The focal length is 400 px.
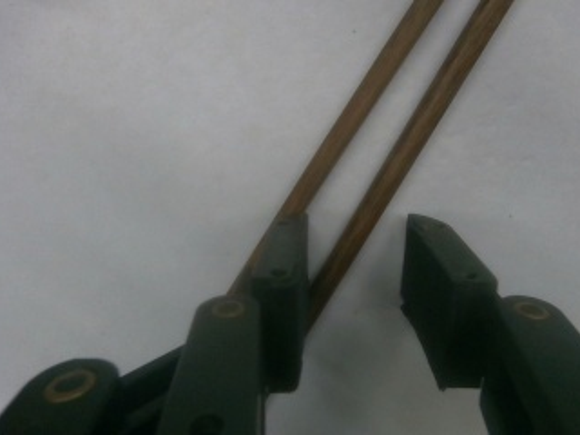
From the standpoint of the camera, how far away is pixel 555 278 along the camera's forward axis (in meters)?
0.107

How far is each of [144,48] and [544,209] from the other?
120mm

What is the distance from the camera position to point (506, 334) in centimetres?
6.0

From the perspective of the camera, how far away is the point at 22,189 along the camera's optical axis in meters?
0.115

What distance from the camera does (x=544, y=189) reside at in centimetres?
10.5

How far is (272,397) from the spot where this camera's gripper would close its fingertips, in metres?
0.051

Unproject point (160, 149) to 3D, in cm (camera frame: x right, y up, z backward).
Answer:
(-3.6, 1.9, -11.2)

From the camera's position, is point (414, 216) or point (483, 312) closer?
point (483, 312)

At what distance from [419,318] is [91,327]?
0.092 m

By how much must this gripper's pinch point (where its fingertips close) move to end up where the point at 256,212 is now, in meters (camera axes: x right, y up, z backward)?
(-0.027, 0.008, 0.000)

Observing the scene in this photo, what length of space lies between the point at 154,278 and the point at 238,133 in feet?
0.155

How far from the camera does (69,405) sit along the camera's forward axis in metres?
0.053

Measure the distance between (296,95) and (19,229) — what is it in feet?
0.284

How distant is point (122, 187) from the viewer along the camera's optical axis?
113 millimetres

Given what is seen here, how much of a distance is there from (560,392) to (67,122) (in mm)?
126

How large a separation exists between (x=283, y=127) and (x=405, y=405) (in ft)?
0.286

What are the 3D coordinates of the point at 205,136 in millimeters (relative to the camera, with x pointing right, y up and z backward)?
(-23, 22, -111)

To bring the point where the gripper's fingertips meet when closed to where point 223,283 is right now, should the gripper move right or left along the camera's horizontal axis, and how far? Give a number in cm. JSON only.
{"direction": "left", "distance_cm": 3.6}

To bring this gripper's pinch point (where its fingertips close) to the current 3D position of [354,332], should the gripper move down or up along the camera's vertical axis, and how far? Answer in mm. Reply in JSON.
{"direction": "down", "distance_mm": 26}

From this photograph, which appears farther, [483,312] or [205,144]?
[205,144]

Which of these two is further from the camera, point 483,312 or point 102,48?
point 102,48

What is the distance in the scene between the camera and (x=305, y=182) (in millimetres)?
109

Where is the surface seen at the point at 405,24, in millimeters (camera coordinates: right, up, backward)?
(31, 52, -104)

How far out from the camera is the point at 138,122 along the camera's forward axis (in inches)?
4.40

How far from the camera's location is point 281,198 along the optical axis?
0.111 metres
